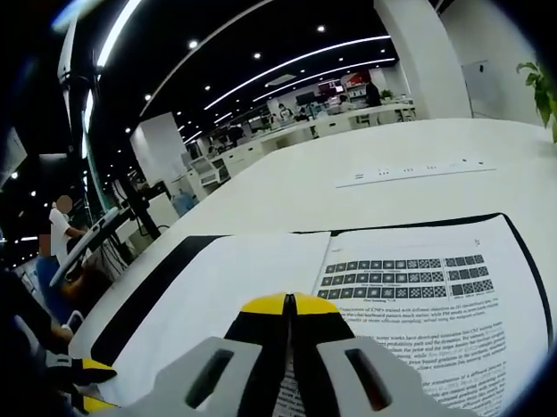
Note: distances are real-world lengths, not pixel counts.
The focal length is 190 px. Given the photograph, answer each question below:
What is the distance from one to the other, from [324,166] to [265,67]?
17.081ft

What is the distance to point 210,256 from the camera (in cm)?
24.0

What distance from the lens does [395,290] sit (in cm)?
9.4

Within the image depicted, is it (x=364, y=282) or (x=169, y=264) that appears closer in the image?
(x=364, y=282)

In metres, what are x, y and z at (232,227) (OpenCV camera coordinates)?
(-0.075, 0.031, 0.300)

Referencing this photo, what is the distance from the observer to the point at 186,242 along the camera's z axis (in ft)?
1.05

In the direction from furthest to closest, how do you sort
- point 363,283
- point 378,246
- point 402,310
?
point 378,246 > point 363,283 > point 402,310

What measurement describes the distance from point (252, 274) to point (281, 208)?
0.471ft

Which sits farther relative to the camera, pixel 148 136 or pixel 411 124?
pixel 148 136

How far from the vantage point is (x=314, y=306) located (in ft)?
0.28

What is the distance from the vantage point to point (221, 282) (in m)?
0.18

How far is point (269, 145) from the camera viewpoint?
2.55m

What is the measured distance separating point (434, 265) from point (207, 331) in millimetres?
180

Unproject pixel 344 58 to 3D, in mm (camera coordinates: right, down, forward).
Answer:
(2079, -4987, 4447)

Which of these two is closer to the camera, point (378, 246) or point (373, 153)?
point (378, 246)

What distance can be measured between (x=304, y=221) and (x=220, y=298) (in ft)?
0.44

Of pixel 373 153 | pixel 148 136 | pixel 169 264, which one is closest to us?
pixel 169 264

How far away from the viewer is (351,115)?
1882 mm

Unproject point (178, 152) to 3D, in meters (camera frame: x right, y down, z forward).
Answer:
(-2.535, -1.415, 4.127)

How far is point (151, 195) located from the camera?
12.460 feet

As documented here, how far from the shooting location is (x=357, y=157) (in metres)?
0.39

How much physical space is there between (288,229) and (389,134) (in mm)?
500

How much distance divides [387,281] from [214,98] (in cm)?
607.3
